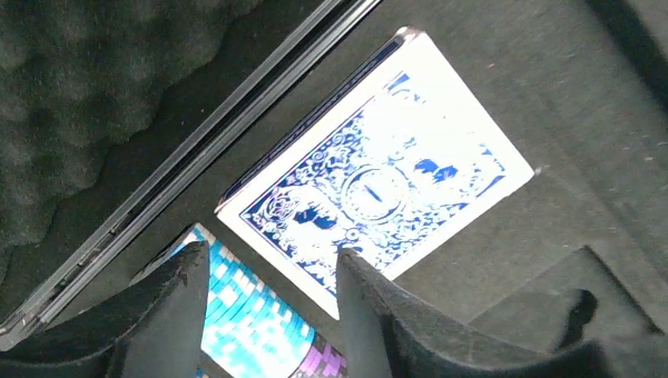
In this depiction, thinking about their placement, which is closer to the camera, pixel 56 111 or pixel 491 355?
pixel 491 355

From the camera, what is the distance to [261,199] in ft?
0.56

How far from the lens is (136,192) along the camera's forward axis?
6.68 inches

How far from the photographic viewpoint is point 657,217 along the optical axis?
211 mm

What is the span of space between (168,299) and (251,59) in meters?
0.09

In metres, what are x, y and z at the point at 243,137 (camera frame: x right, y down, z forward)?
(-0.033, -0.018, 0.169)

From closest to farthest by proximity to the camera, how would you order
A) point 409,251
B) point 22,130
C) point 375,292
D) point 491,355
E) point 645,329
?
point 491,355 < point 375,292 < point 22,130 < point 409,251 < point 645,329

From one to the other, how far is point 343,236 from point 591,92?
108 millimetres

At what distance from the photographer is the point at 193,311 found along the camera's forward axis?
0.11 metres

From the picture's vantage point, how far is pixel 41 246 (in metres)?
0.18

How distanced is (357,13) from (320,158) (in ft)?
0.16

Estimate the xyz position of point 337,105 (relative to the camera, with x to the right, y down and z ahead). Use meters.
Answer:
(0.001, -0.028, 0.161)

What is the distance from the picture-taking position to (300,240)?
177mm

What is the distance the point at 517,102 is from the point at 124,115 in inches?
5.24

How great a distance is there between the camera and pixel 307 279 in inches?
7.21

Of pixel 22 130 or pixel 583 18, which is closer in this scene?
pixel 22 130

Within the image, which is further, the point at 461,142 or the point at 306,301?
the point at 306,301

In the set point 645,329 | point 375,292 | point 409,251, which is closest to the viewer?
point 375,292

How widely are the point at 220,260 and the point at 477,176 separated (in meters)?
0.10

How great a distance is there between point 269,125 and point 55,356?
0.12 m

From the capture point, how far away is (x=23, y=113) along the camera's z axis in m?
0.14

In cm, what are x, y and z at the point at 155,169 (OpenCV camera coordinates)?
(-6.5, -0.7, 16.8)

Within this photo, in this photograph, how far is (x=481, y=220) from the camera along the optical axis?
184 millimetres
